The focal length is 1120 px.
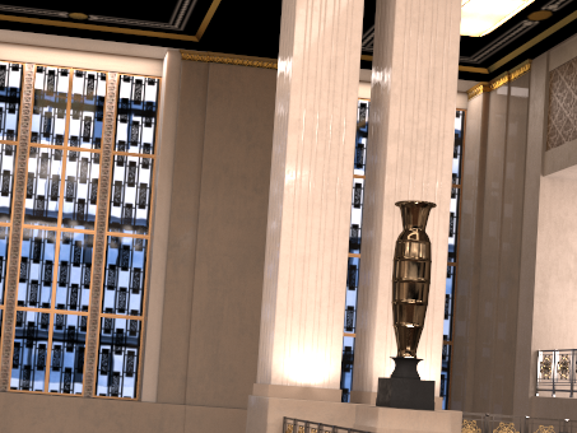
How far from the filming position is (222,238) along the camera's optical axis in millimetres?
17934

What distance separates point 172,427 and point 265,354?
613cm

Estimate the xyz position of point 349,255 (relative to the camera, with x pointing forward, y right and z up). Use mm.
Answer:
(19056, 1012, -661)

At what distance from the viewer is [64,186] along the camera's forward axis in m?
18.1

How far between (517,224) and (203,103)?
526 cm

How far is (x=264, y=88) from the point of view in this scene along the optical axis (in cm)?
1843

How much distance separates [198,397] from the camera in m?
17.5

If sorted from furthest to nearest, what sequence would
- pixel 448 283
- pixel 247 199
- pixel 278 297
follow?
pixel 448 283, pixel 247 199, pixel 278 297

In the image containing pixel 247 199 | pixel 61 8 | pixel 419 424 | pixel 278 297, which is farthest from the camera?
pixel 247 199

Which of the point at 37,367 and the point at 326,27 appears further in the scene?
the point at 37,367

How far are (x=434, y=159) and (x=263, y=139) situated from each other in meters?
6.89

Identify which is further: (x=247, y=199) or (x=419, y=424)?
(x=247, y=199)

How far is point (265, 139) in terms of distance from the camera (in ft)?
60.1

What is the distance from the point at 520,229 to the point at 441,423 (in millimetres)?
8369

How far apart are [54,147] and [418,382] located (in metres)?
10.0

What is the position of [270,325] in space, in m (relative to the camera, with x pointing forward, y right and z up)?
(11.29, -0.18, -1.10)

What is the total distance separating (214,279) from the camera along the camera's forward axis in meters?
17.8

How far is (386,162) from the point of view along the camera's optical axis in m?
11.6

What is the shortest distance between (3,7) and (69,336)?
524 centimetres

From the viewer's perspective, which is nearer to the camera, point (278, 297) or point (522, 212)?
point (278, 297)

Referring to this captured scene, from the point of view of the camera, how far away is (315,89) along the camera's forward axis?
11537 mm

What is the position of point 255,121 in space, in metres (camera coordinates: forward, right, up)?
(18.32, -0.55, 1.52)

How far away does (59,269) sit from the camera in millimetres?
17913
